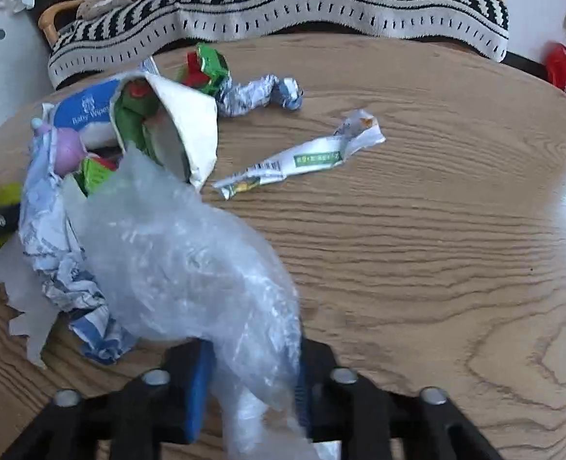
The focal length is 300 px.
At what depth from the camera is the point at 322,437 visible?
0.209ft

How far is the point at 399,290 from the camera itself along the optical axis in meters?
0.138

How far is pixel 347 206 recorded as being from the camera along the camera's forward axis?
0.558ft

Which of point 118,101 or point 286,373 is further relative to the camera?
point 118,101

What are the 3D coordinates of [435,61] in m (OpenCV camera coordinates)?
(0.186, -0.201, 0.281)

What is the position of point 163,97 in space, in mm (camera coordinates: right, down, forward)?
(-60, -70, 136)

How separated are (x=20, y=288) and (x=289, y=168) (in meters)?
0.181

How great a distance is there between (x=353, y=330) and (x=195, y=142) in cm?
12.4

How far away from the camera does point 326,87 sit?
249 millimetres

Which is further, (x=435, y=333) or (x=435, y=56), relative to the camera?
(x=435, y=56)

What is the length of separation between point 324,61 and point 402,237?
0.227 metres

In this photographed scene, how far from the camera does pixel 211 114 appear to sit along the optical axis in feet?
0.524

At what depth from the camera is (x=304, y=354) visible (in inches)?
3.63

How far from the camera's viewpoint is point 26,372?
12.1 centimetres

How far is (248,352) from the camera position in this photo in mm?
92

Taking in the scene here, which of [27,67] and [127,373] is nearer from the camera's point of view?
[127,373]

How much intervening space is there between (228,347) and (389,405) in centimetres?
5.5

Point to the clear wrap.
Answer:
[190,271]
